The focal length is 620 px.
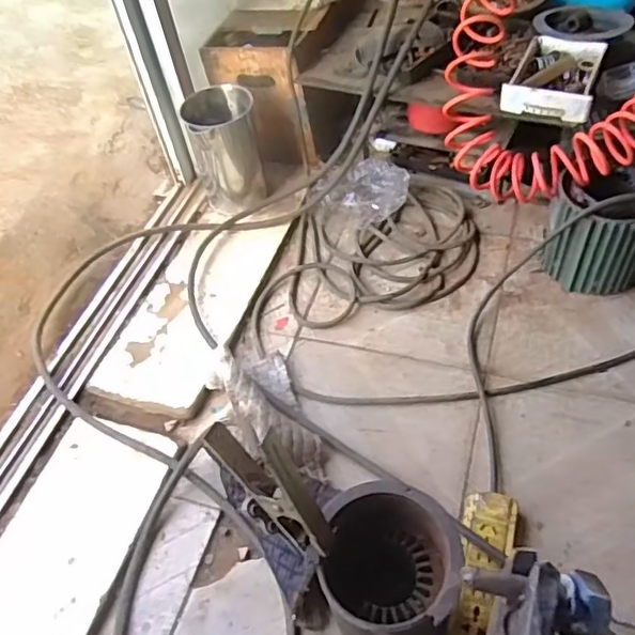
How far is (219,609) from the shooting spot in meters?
0.755

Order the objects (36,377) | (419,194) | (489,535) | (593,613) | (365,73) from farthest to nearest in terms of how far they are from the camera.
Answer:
(419,194) → (365,73) → (36,377) → (489,535) → (593,613)

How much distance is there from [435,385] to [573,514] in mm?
248

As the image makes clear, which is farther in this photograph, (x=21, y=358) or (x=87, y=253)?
(x=87, y=253)

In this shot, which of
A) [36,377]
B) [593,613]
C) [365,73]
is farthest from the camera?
[365,73]

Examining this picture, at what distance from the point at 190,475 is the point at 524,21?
93.2 centimetres

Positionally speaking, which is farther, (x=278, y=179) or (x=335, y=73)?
(x=278, y=179)

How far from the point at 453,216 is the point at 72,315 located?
0.697 m

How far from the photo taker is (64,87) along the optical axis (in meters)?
1.423

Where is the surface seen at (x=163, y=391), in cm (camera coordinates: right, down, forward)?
(-23.8, 11.4, 95.1)

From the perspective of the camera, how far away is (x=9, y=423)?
0.932 m

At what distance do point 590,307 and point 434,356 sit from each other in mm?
272

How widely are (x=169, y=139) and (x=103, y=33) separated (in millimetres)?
587

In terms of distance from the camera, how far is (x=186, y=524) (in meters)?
0.827

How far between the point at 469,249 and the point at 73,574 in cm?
78.6

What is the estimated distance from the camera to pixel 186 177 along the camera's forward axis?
4.042ft

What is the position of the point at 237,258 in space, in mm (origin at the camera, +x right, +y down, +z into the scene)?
(-145, -108, 1125)

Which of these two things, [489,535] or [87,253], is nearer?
[489,535]

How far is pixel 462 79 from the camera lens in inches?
39.16

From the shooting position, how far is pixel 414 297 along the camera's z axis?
1030 millimetres

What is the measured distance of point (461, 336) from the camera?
97.4cm

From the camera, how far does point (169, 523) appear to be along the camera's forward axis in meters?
0.831

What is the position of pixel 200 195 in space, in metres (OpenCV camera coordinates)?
(-0.231, -0.242, 1.223)
